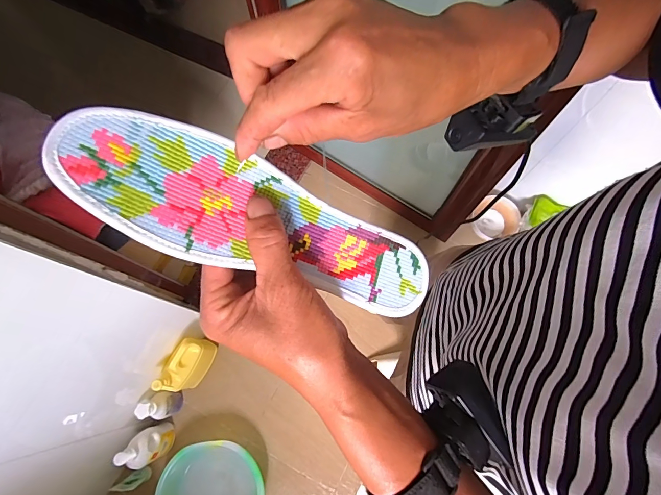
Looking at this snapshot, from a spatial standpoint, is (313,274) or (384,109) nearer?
(384,109)

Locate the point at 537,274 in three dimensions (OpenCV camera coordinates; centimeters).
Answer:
(14.0, 1.8, 24.4)

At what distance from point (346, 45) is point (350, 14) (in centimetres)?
1.7

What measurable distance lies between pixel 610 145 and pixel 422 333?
3.294ft

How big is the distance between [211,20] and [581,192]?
1695 millimetres

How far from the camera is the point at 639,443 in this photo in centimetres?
14.7

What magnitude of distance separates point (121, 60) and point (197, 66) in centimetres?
40.8

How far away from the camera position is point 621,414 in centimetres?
15.9

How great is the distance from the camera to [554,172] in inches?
45.21

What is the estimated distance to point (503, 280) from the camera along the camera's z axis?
0.951 feet

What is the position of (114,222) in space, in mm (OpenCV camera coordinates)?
(-105, -12, 176)

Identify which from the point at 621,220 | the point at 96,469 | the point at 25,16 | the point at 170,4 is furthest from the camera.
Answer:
the point at 25,16

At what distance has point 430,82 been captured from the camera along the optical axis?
172 mm

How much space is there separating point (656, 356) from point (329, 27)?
0.203 metres

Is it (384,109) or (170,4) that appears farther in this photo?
(170,4)

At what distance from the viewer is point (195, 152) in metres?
0.201

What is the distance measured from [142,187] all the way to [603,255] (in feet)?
0.818

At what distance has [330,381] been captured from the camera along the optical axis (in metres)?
0.197

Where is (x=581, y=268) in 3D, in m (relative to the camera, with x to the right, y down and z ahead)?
(0.144, 0.012, 0.208)

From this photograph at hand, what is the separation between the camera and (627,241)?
18.8 cm

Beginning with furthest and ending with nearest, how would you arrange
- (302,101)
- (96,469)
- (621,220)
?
1. (96,469)
2. (621,220)
3. (302,101)

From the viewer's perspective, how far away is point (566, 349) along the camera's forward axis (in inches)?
7.87
